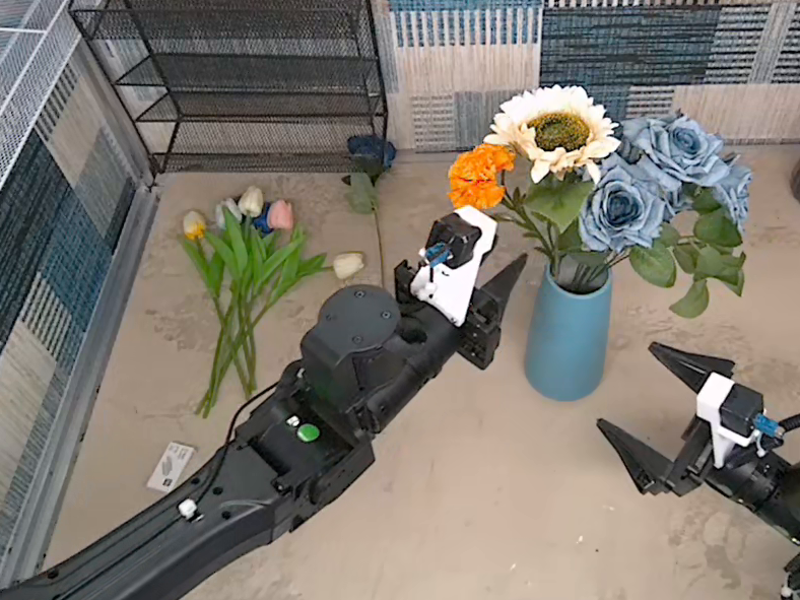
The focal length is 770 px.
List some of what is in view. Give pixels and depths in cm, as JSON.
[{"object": "dark blue rose", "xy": [375, 148], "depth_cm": 117.4}, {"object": "teal ceramic vase", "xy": [569, 336], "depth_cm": 84.3}, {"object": "tulip bunch green leaves", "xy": [257, 251], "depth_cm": 107.3}, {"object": "black wire shelf rack", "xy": [226, 57], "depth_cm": 113.0}]
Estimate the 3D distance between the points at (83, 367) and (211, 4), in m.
0.524
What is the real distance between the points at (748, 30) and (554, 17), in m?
0.288
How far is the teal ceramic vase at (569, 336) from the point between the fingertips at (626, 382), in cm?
11.3
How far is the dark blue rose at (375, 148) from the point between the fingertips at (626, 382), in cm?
59.3
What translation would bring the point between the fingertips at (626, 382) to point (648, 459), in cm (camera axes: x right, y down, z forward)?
0.8, 5.7, -6.1
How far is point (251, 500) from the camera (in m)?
0.509
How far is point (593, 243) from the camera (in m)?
0.692
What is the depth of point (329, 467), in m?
0.546
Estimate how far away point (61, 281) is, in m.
1.026
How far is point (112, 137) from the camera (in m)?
1.177
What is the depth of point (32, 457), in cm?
95.1
